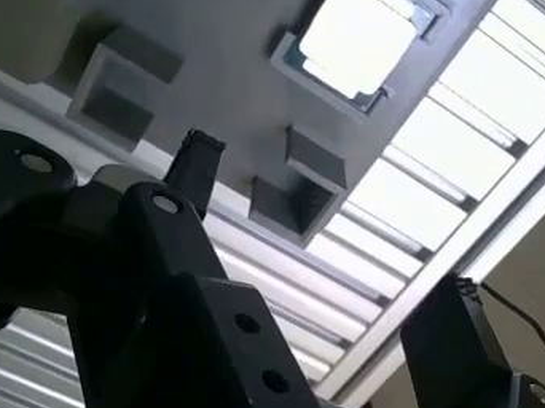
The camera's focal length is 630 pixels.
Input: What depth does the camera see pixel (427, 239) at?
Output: Around 35.6 cm.
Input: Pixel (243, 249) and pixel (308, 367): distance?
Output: It's about 9.6 cm.
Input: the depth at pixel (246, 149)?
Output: It's about 32.8 cm away.
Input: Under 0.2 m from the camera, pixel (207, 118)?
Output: no
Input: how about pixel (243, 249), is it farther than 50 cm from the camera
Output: no
